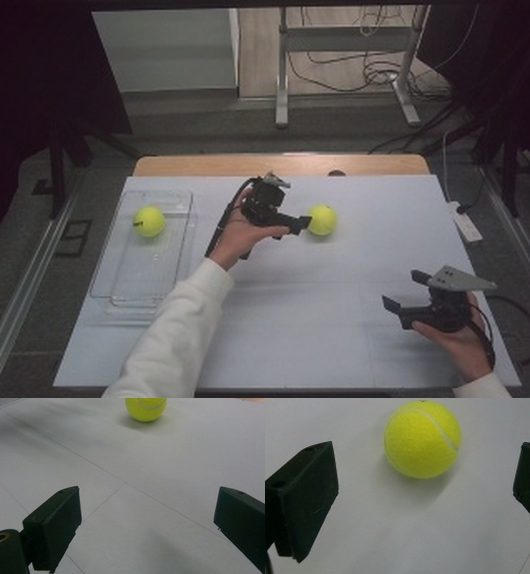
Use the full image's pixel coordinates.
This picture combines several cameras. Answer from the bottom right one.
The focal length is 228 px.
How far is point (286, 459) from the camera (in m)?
0.207
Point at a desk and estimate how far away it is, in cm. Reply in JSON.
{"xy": [410, 548], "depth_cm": 18.5}
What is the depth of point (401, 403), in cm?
25.7
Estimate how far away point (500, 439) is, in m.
0.256
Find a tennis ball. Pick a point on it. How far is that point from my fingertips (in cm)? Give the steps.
Where the fingertips would meet: at (421, 464), depth ≈ 10.8 cm
Tennis ball: at (423, 439), depth ≈ 16.9 cm
Forward = object depth − fingertip depth = 16.9 − 10.8 = 6.1 cm
Right of the fingertips ≈ 0.4 cm
Down from the fingertips ≈ -2.1 cm
Straight-line distance = √(forward² + right² + down²) = √(6.1² + 0.4² + (-2.1)²) = 6.5 cm
